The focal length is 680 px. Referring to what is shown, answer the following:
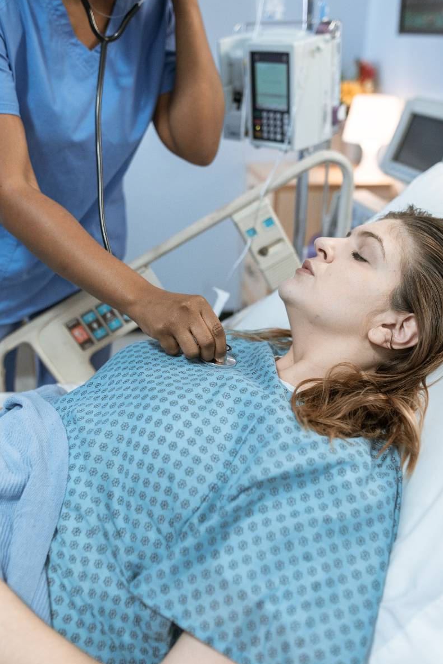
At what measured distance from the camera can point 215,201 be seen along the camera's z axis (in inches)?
113

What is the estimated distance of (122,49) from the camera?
138 cm

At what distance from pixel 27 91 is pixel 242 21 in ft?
5.37

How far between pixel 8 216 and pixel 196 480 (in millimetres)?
568

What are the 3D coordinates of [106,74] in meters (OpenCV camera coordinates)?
(-0.24, -0.53, 1.37)

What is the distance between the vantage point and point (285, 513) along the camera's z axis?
0.86m

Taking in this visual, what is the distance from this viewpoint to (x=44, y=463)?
943 millimetres

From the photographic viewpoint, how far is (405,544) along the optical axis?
0.96 meters

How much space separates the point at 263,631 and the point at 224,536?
117 millimetres

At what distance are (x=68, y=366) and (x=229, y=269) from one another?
153 cm

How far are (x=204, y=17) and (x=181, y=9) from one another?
4.51ft

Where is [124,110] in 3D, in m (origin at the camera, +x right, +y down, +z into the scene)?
(-0.21, -0.47, 1.42)

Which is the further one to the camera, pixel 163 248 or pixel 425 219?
pixel 163 248

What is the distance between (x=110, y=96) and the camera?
1384mm

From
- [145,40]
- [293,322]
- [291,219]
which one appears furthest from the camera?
[291,219]

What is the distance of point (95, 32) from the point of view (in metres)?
1.27

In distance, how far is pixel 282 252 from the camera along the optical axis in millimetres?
1598

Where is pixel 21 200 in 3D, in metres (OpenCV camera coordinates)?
(-0.33, -0.22, 1.12)

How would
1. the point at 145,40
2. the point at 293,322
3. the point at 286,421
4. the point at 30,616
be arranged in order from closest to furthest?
the point at 30,616 < the point at 286,421 < the point at 293,322 < the point at 145,40

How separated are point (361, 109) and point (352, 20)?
2.62 ft

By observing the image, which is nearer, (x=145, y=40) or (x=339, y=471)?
(x=339, y=471)

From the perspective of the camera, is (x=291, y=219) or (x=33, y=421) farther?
(x=291, y=219)

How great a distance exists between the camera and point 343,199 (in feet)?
5.21
